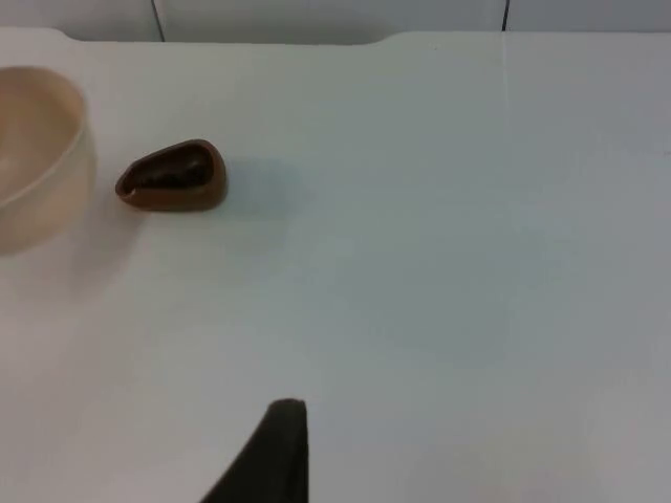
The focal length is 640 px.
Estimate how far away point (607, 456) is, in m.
0.39
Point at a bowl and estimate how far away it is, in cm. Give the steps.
Position in the image: (47, 152)
Opposite edges: (47, 69), (47, 238)
Apparent size = 238 − 69 = 169 px
Actual size ≈ 11.4 cm
Depth = focal length × actual size ÷ apparent size = 640 × 11.4 ÷ 169 = 43.2 cm
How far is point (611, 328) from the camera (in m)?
0.45
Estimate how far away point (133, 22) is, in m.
0.76
